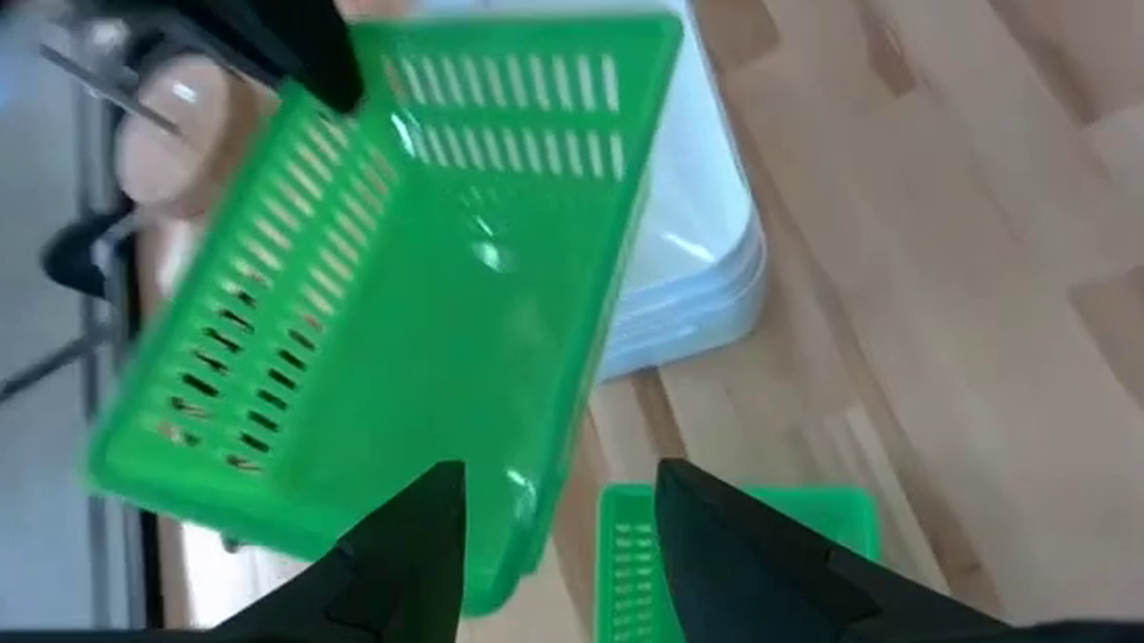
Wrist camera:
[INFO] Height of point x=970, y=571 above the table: 0.0 inches.
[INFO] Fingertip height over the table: 10.0 inches.
